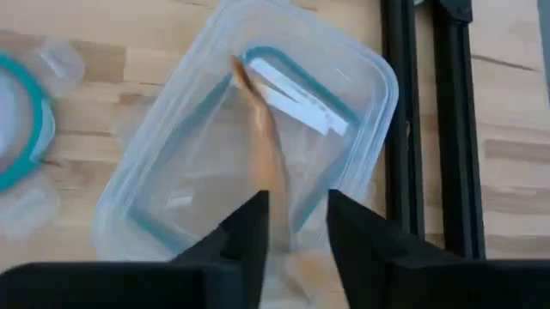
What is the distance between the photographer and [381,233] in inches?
2.73

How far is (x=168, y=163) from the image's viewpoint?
0.655 feet

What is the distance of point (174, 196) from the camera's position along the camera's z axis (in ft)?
0.648

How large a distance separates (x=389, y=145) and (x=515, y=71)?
0.545ft

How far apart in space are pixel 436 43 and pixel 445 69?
2.9cm

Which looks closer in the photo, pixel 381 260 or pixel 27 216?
pixel 381 260

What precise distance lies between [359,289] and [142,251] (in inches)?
6.32

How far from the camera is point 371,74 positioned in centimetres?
23.5

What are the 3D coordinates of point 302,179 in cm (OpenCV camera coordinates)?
(2.3, 1.9, 21.5)

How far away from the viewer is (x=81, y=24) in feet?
0.663

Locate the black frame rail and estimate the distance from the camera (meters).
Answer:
(404, 112), 0.228 meters

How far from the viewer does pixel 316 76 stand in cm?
23.1

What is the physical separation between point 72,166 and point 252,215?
16.8 cm

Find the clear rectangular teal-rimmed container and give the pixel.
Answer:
(172, 129)

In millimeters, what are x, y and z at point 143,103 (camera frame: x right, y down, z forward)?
(-95, -38, 202)

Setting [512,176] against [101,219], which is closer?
[101,219]

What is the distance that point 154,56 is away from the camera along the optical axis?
20.9cm

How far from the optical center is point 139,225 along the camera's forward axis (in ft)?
0.622

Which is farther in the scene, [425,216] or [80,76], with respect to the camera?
[425,216]
